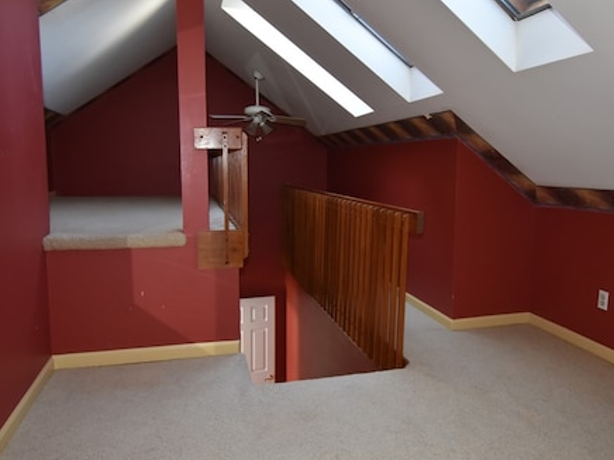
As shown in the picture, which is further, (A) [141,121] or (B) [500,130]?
(A) [141,121]

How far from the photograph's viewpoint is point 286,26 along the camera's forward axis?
3.88 meters

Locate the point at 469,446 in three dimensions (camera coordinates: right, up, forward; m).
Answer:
(0.70, -0.94, 2.06)

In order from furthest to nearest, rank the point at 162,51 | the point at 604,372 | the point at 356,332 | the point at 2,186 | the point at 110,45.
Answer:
1. the point at 162,51
2. the point at 110,45
3. the point at 356,332
4. the point at 604,372
5. the point at 2,186

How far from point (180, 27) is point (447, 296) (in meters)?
2.62

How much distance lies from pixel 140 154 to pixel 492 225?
4557 mm

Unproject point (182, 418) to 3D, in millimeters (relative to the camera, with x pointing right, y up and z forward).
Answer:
(-583, -891, 2339)

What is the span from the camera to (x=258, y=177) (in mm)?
6502

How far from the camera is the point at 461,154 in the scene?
356cm

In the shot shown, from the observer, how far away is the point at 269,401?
248cm

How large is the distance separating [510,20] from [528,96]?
0.40 meters

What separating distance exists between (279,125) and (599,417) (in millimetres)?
4946

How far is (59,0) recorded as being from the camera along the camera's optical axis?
3.06 meters

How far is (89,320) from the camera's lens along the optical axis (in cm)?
294

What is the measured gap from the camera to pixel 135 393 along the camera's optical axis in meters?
2.61

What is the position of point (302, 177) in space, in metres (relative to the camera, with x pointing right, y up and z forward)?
(-0.05, 0.71, 6.66)

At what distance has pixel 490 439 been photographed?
6.93ft

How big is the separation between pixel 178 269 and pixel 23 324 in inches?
33.3

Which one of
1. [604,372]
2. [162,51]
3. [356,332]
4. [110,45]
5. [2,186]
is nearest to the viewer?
[2,186]

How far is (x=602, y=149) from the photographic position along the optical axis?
2.53 metres

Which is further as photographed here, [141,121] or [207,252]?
[141,121]

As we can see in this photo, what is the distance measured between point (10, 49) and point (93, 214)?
1.94 m

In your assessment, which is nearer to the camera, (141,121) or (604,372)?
(604,372)
